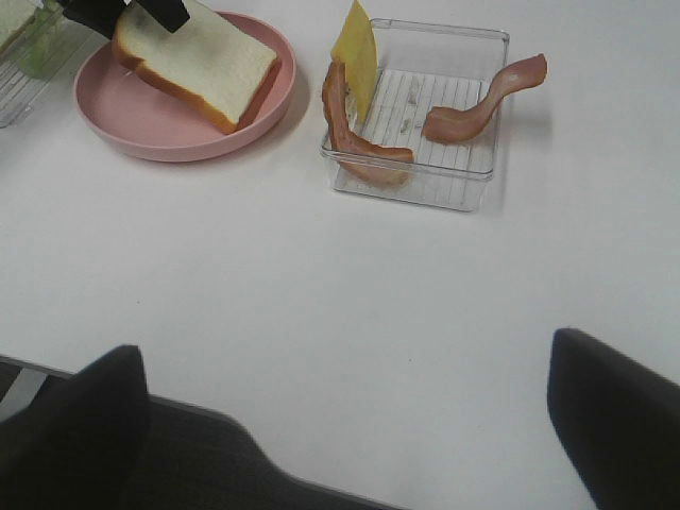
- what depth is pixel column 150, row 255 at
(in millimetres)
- ~406 millimetres
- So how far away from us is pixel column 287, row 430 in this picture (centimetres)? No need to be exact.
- ~32 centimetres
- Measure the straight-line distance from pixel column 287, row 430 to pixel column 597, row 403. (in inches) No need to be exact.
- ~10 inches
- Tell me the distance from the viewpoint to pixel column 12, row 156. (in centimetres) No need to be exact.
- ~47 centimetres
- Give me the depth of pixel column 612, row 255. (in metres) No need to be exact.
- ~0.39 metres
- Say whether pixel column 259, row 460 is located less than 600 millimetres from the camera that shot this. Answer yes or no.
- yes
